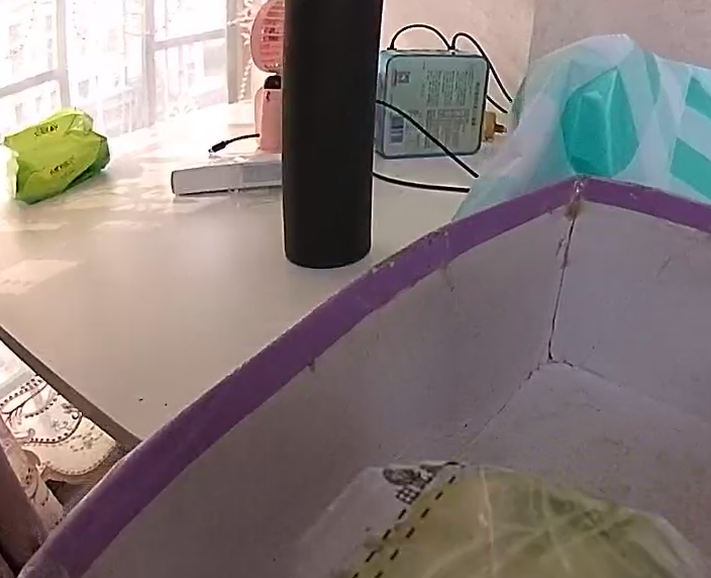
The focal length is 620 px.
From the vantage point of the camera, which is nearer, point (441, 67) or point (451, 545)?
point (451, 545)

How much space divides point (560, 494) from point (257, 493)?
114 millimetres

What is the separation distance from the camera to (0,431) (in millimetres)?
742

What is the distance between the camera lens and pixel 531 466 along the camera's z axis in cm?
28.4

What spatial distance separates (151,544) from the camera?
0.492ft

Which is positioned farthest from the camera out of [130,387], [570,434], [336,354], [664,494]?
[130,387]

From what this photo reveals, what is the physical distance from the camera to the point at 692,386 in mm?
302

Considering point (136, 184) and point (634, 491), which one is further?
point (136, 184)

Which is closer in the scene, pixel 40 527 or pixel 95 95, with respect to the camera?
pixel 40 527

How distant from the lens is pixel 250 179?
61.4 centimetres

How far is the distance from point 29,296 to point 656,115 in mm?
484

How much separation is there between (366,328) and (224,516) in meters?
0.081

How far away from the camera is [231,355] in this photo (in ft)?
1.178

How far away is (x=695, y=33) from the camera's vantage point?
838mm

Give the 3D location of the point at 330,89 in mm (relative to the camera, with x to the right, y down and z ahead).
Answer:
(-22, -132, 400)

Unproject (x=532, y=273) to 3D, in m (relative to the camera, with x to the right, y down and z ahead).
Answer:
(0.086, -0.009, 0.300)

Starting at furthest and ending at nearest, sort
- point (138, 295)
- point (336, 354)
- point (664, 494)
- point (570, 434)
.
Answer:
point (138, 295), point (570, 434), point (664, 494), point (336, 354)

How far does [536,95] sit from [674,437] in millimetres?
201

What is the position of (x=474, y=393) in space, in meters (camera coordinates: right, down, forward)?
(0.057, 0.050, 0.294)

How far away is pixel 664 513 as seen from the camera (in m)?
0.248

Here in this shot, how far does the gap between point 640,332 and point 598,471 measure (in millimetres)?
85

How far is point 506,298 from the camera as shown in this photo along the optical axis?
289 millimetres

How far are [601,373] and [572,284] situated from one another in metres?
0.058
